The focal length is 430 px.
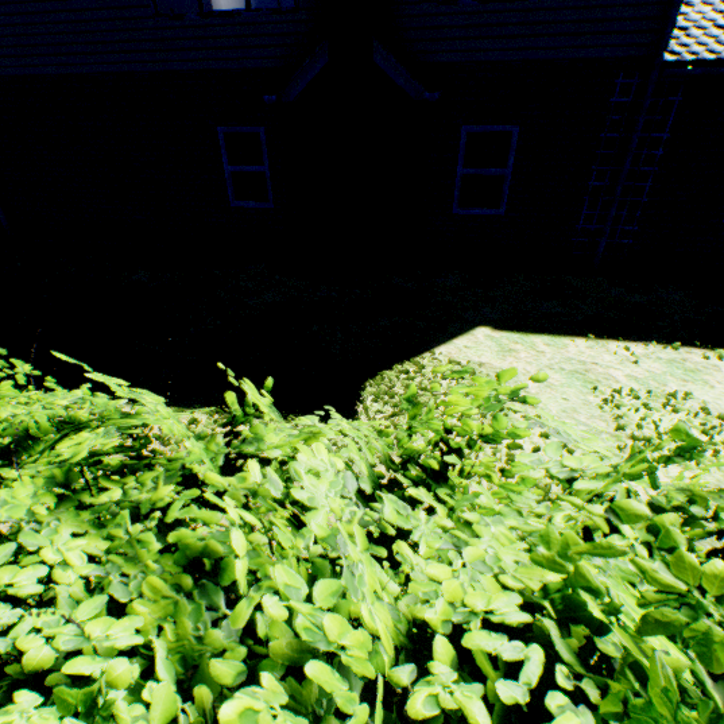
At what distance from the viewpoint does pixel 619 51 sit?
749cm

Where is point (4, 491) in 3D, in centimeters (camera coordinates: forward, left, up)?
(159, 136, -50)

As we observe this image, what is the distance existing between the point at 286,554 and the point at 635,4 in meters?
9.62

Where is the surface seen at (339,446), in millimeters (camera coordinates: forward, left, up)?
(4789, 262, -969)

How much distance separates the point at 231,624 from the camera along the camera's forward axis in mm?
1206

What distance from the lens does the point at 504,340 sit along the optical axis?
6842mm

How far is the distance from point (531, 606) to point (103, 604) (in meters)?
1.58

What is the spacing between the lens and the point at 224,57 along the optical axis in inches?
336

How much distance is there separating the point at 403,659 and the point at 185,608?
2.21 feet

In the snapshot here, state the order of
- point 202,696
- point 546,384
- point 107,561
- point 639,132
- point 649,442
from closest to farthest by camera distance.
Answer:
1. point 202,696
2. point 107,561
3. point 649,442
4. point 546,384
5. point 639,132

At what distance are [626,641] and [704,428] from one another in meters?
5.16

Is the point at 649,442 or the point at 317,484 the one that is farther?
the point at 649,442

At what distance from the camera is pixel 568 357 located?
6413 mm

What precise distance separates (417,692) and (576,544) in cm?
59

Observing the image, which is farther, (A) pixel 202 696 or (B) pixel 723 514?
(B) pixel 723 514

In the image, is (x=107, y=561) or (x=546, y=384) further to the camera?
(x=546, y=384)

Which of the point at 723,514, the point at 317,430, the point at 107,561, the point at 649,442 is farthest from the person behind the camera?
the point at 649,442

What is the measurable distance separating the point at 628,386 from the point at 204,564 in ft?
18.4

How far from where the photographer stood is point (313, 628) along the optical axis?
98cm

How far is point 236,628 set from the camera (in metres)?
1.27

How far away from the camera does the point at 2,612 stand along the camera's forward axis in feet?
4.09

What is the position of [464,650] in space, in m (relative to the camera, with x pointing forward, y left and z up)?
(1.25, -0.30, -0.87)

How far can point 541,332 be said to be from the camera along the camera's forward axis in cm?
704
